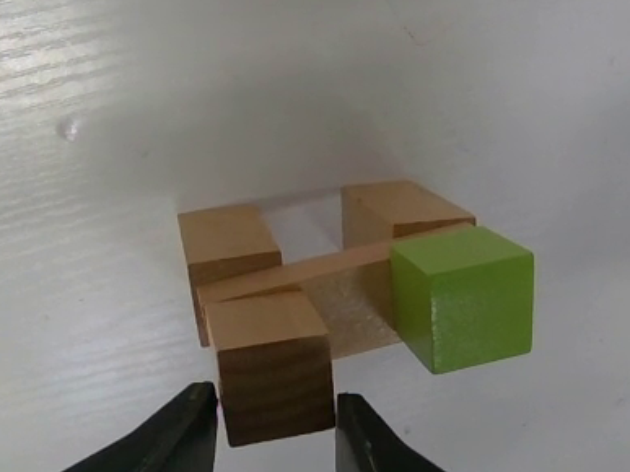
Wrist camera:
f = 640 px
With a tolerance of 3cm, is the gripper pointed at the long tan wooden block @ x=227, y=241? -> Yes
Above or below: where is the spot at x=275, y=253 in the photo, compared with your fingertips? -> Above
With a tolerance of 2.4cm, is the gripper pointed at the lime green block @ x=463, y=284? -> No
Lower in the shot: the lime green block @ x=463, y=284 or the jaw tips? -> The jaw tips
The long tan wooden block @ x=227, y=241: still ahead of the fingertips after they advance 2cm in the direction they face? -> Yes
